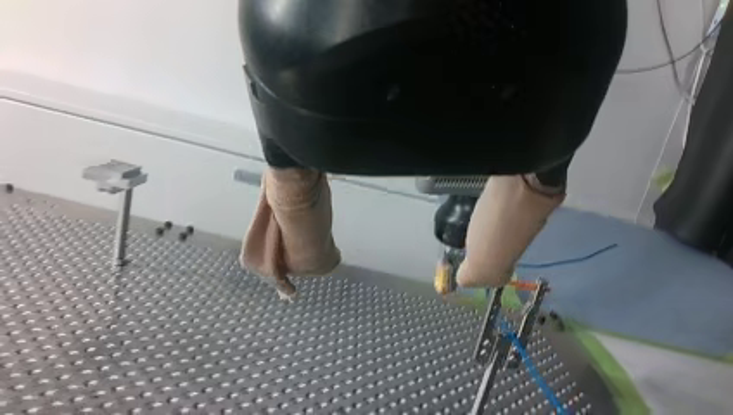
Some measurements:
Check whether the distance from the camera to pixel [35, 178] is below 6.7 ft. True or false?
True

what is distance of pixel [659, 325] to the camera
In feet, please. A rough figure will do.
3 ft

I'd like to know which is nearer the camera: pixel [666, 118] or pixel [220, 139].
Pixel [220, 139]

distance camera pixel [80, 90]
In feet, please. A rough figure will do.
4 ft

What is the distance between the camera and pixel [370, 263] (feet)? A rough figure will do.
4 ft

